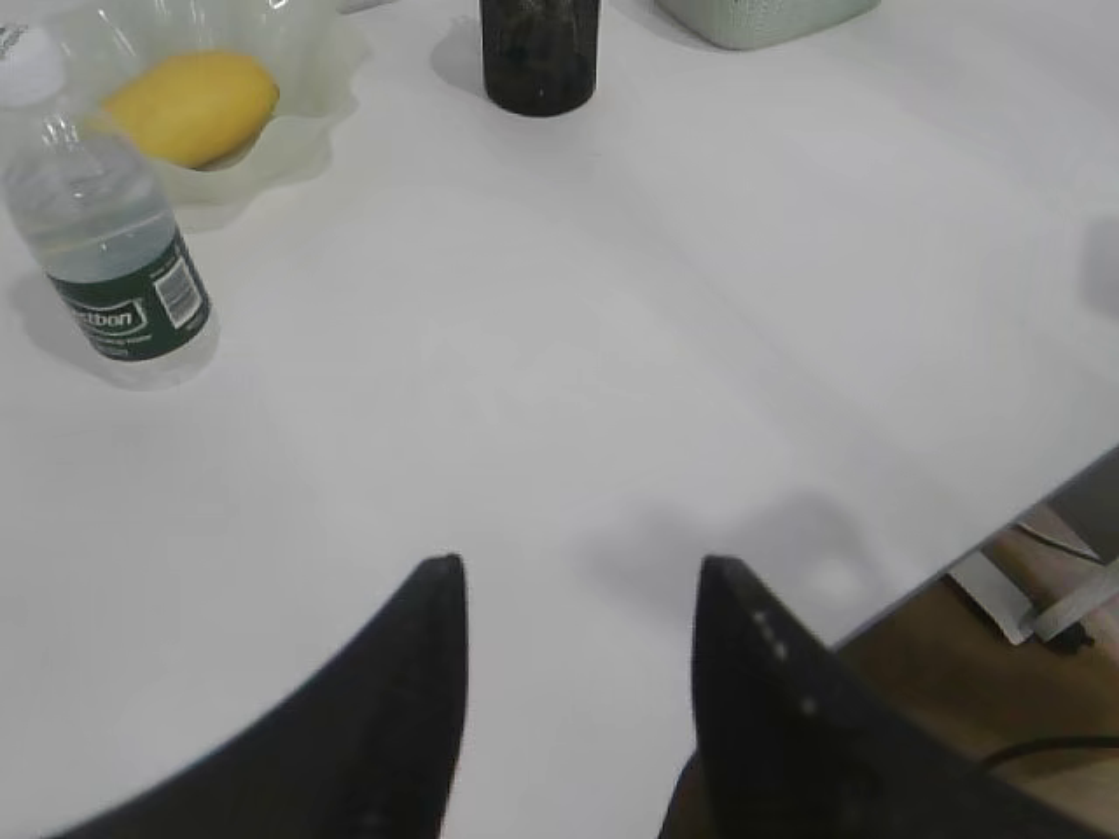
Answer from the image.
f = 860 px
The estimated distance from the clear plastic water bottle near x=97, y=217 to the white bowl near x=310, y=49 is 26.1 centimeters.
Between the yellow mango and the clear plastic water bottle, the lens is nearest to the clear plastic water bottle.
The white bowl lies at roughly 56.6 centimeters from the camera.
